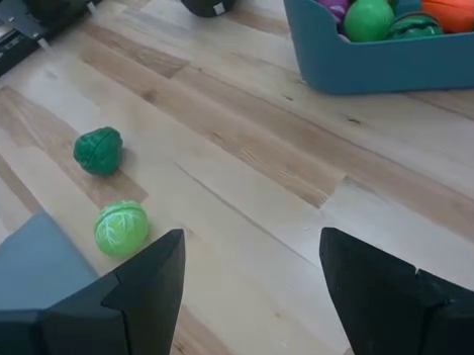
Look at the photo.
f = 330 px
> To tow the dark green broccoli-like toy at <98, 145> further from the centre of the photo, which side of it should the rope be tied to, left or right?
left
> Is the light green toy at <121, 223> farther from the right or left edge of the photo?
right
